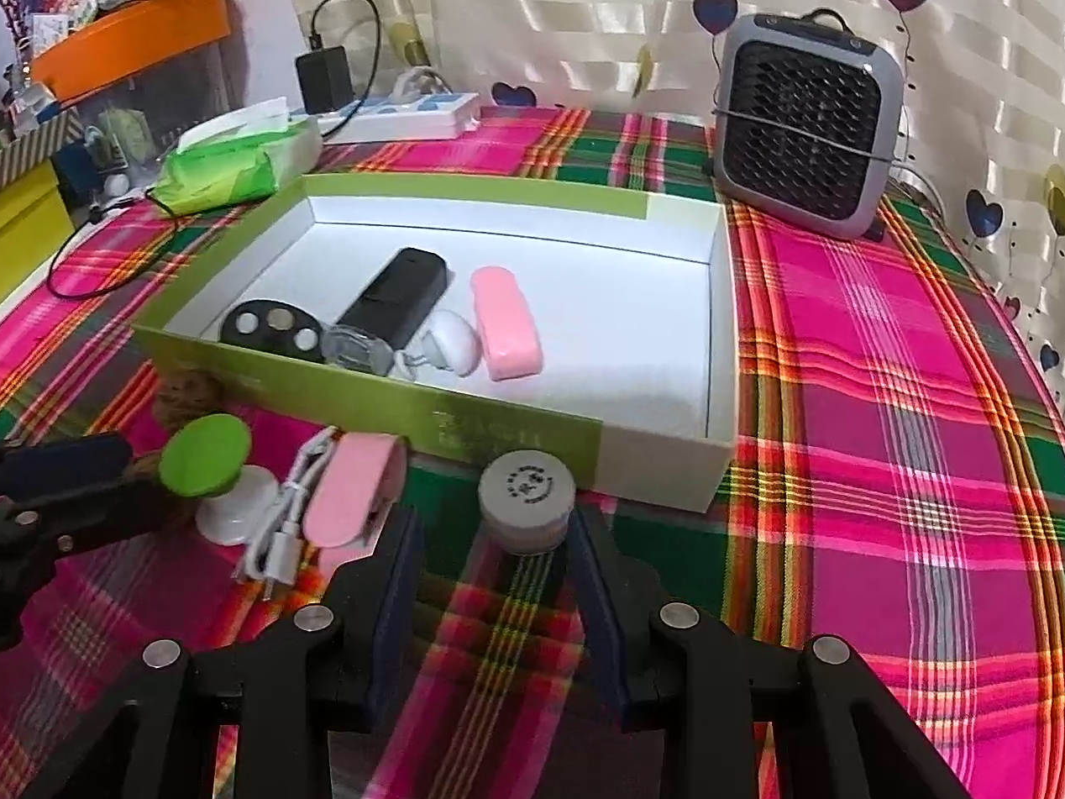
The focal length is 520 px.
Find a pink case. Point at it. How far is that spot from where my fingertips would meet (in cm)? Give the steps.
Where the fingertips would meet: at (495, 531), depth ≈ 12.9 cm
Pink case: at (504, 323), depth ≈ 18.7 cm
Ahead = object depth − fingertip depth = 18.7 − 12.9 = 5.8 cm
Right of the fingertips ≈ 0.4 cm
Down from the fingertips ≈ -6.0 cm
Total distance = √(ahead² + right² + down²) = √(5.8² + 0.4² + (-6.0)²) = 8.4 cm
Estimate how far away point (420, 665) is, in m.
0.125
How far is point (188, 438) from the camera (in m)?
0.148
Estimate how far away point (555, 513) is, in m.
0.136
